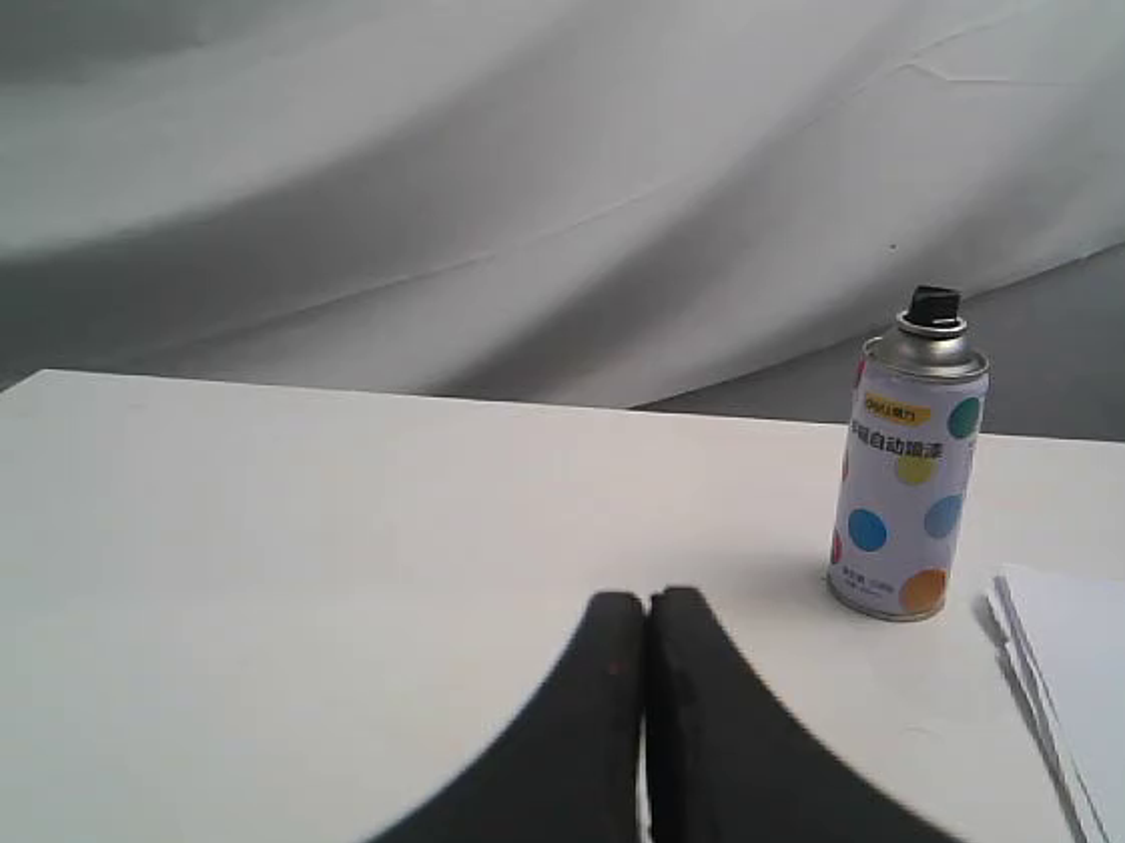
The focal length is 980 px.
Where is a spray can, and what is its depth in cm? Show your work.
Pixel: (919, 376)
Edges: (875, 614), (940, 289)
Size in the image = √((940 - 875)² + (614 - 289)²) = 331 px
True size ≈ 16.1 cm
Depth = focal length · true size / size in the image = 980 · 16.1 / 331 = 47.7 cm
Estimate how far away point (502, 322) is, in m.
0.937
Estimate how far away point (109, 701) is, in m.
0.418
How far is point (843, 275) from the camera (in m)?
0.925
